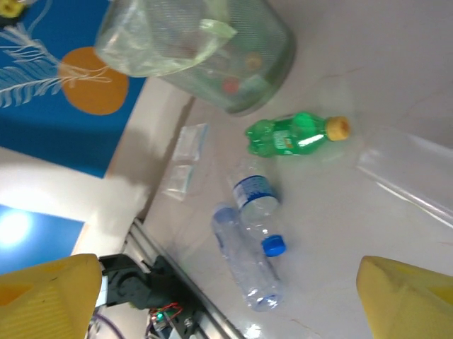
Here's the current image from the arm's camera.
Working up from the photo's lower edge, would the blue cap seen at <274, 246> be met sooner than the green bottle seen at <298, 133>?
yes

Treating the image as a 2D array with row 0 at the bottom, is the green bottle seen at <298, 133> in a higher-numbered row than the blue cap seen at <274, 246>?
yes

